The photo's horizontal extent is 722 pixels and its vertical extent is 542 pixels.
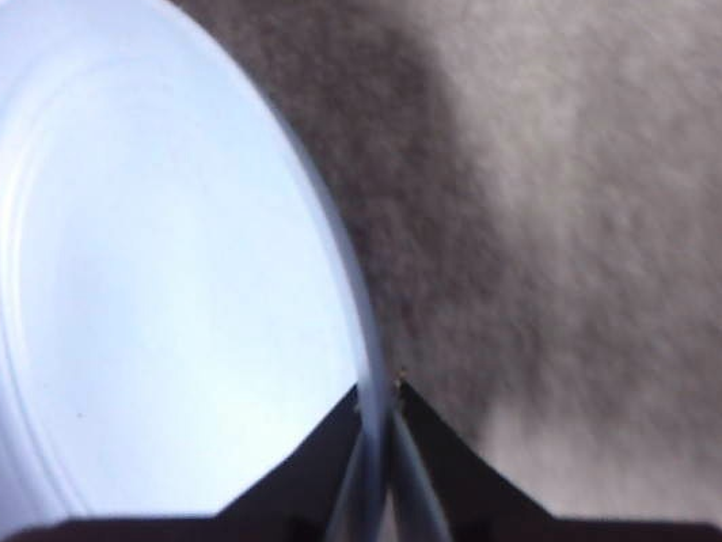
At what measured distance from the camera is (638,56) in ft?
0.375

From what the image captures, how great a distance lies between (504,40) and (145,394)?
149 millimetres

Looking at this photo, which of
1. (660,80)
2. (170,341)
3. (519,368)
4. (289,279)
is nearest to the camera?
(660,80)

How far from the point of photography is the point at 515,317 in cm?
13.3

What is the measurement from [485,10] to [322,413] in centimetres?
10.2

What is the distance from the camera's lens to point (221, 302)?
0.572 ft

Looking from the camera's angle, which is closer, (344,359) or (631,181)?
(631,181)

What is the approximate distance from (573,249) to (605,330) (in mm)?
18

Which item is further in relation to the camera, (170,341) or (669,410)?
(170,341)

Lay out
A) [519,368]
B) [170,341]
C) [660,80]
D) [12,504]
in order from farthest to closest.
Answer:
[12,504] > [170,341] > [519,368] > [660,80]

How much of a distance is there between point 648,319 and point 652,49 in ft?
0.167

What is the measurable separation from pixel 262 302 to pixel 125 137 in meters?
0.067

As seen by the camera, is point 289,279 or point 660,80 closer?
point 660,80

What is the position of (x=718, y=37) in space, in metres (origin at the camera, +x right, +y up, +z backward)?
(0.063, 0.041, -0.107)

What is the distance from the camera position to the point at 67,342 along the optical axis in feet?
0.712

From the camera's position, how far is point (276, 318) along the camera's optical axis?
163mm

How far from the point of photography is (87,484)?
21.7 cm

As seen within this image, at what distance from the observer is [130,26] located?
16.5cm

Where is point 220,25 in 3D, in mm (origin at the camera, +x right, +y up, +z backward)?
(-38, 67, -171)

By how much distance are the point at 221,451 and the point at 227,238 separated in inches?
2.48

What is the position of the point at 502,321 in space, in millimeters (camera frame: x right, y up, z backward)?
(32, -11, -135)

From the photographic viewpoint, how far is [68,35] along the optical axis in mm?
179

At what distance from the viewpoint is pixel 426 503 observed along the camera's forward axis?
0.087 m
